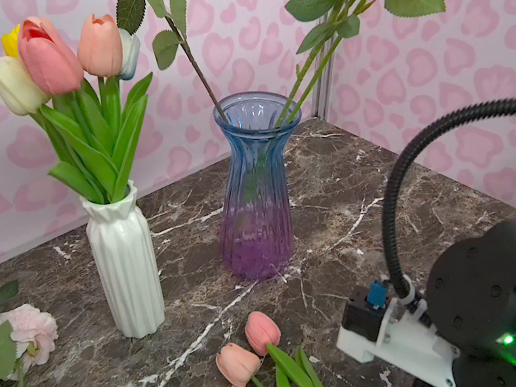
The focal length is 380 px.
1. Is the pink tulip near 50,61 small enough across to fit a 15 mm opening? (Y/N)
N
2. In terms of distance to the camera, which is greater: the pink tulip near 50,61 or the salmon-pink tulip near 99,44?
The salmon-pink tulip is the more distant one.
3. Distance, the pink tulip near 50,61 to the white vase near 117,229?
Straight line: 165 mm.
